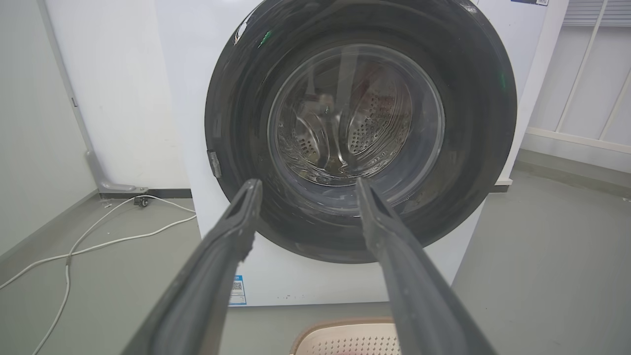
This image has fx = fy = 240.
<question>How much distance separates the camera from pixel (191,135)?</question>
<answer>42.5 cm</answer>
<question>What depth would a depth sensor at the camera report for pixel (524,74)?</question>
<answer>39.6 cm</answer>
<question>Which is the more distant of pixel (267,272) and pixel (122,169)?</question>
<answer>pixel (122,169)</answer>
